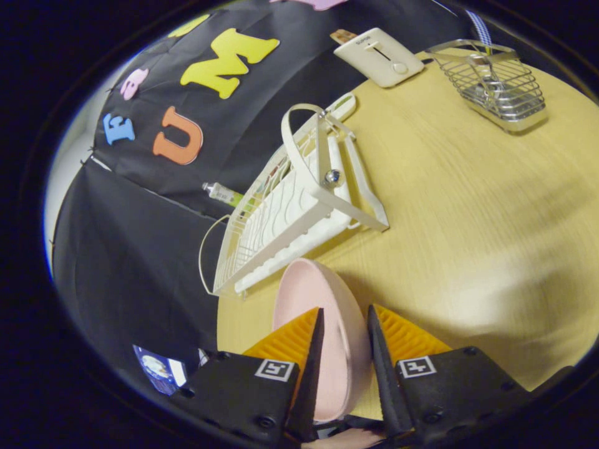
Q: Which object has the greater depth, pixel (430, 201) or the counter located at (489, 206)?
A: Pixel (430, 201).
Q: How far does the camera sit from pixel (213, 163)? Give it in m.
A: 0.866 m.
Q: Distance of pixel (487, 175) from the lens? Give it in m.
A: 0.105 m.
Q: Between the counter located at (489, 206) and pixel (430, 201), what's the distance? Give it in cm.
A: 5.7 cm.
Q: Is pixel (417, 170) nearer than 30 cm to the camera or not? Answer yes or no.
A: Yes.
